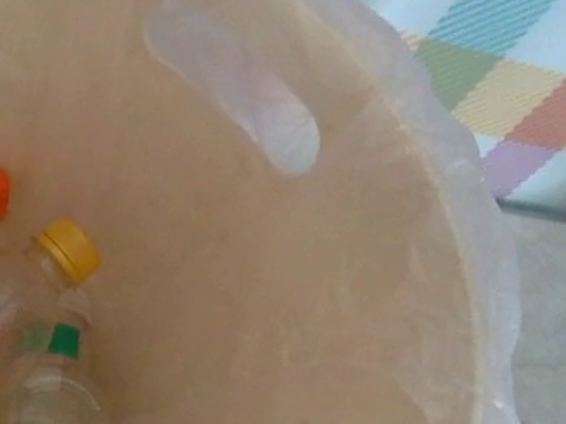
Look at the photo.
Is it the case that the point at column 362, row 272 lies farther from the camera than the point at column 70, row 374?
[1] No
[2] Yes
[1]
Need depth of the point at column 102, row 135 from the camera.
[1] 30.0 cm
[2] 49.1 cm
[1]
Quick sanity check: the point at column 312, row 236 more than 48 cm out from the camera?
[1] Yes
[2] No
[2]
